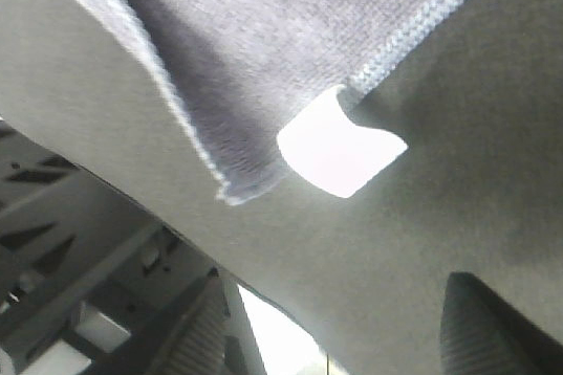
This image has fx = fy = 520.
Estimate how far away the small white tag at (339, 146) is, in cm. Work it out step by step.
Real size ≈ 2.6 cm
Edge pixels: (305, 109), (370, 178)
Apparent size = √((370 - 305)² + (178 - 109)²) = 95 px
Distance from the camera = focal length · real size / apparent size = 520 · 2.6 / 95 = 14.2 cm
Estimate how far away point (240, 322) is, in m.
0.444
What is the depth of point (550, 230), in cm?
13.8
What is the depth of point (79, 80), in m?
0.179
